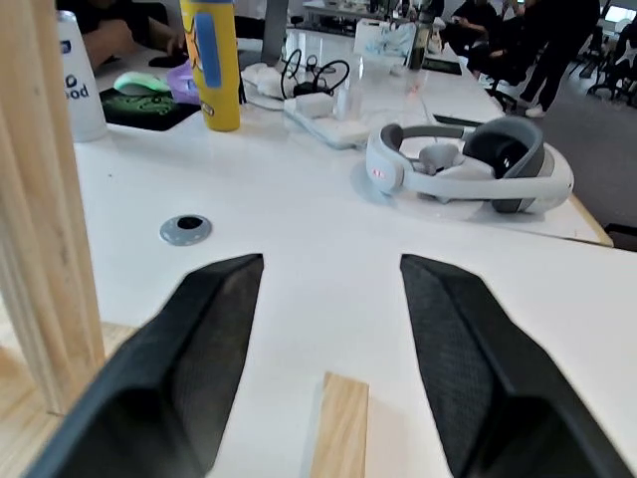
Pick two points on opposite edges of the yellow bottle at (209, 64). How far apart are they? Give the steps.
Physical span ≈ 7.7 cm
Edge pixels: (192, 66), (237, 63)
Span in the image = √((237 − 192)² + (66 − 63)²) = 45 px
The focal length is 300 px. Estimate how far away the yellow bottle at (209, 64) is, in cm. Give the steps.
Depth = focal length × physical span / span in the image = 300 × 7.7 / 45 = 51.3 cm
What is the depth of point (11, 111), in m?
0.094
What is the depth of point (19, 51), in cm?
8.8
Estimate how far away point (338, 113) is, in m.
0.624
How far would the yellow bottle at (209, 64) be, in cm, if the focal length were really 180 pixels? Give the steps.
Depth = focal length × physical span / span in the image = 180 × 7.7 / 45 = 30.8 cm
